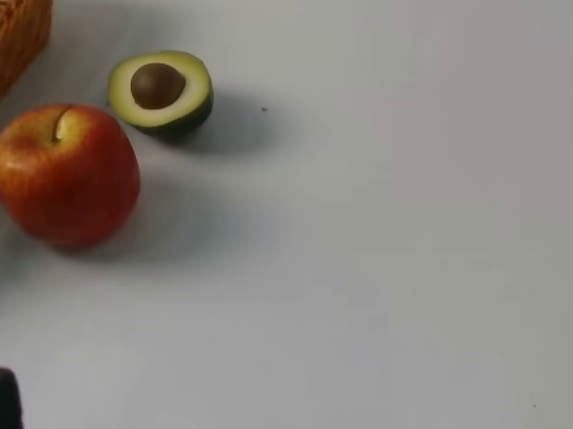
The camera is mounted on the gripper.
Q: To drag the red apple away from the halved avocado, should I pull it rightward in the picture?
A: no
Q: On which side of the red apple, left or right as the camera sees it, should a brace go so it doesn't tip when the gripper pulls it sideways?
A: right
